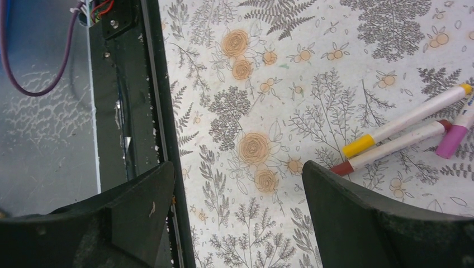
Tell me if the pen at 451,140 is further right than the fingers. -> yes
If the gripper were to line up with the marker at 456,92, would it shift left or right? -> right
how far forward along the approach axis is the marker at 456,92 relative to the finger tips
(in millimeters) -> about 90 mm
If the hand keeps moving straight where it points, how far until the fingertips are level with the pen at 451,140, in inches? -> about 2 in
